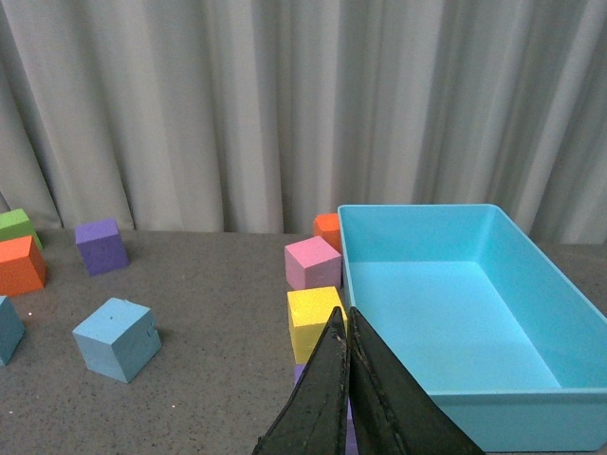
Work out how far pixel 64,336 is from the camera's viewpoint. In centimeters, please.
48.4
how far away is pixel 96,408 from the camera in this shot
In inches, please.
15.6
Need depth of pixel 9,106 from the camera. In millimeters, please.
613
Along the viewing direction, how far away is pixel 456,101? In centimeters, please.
62.4
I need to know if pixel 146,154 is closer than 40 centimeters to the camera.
No.
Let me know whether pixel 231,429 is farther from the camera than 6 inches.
Yes.
